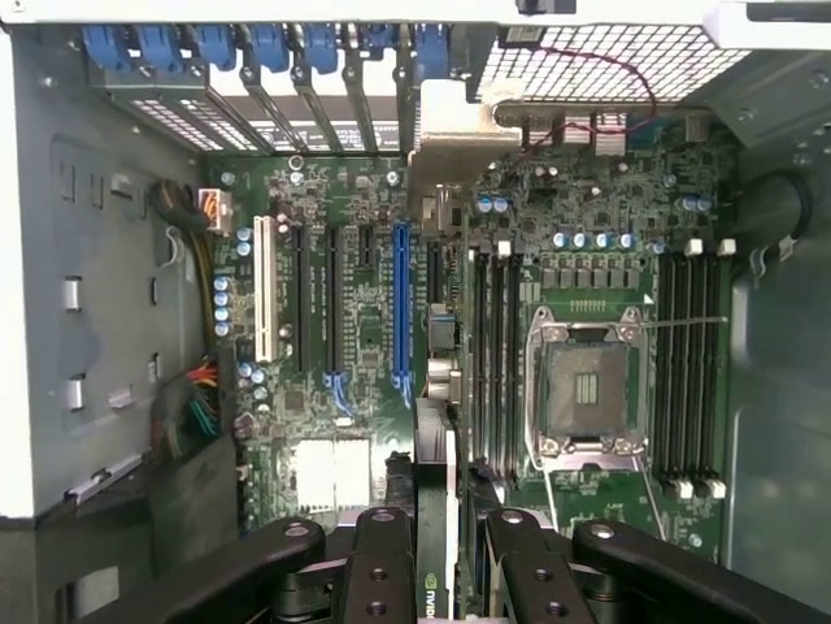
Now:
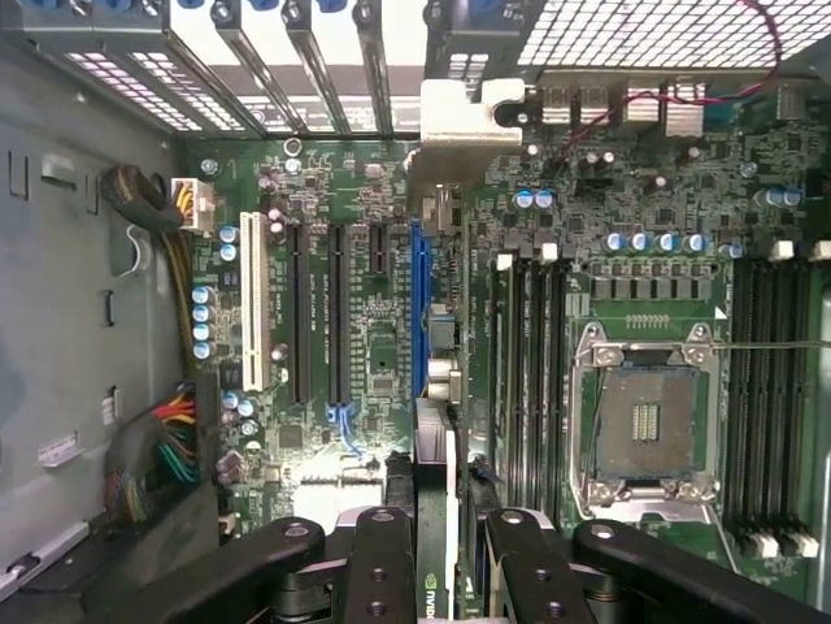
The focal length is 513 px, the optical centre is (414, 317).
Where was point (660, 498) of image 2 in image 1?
[598, 451]
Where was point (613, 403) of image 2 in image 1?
[560, 373]
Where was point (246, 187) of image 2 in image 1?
[258, 196]
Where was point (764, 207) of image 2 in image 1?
[683, 211]
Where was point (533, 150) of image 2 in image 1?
[492, 165]
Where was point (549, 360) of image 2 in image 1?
[507, 338]
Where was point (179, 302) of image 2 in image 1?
[203, 289]
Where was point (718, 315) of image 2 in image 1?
[646, 300]
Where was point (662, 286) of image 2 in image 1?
[599, 277]
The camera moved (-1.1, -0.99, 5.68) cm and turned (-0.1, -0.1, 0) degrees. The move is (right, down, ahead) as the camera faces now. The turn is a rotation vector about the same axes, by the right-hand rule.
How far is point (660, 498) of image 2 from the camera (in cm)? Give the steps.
Match in image 1: (598, 451)
Lens distortion: small
Without the rotation = (598, 451) rotated by (0.1, 0.1, 0) degrees = (599, 450)
Shift in x = 599 - 660 = -61 px
Pixels from centre = 599 - 414 = 185 px
Depth = (focal length * move right - pixels from centre * move ahead) / shift = (513 * (-1.1) - 185 * 5.68) / (-61) = (-564.3 - 1050.8) / (-61) = -1615.1 / (-61) = 26.5 cm
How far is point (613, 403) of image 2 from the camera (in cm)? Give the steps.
Match in image 1: (560, 373)
Lens distortion: small
Without the rotation = (560, 373) rotated by (0.1, 0.1, 0) degrees = (561, 372)
Shift in x = 561 - 613 = -52 px
Pixels from centre = 561 - 414 = 147 px
Depth = (focal length * move right - pixels from centre * move ahead) / shift = (513 * (-1.1) - 147 * 5.68) / (-52) = (-564.3 - 834.96) / (-52) = -1399.26 / (-52) = 26.9 cm
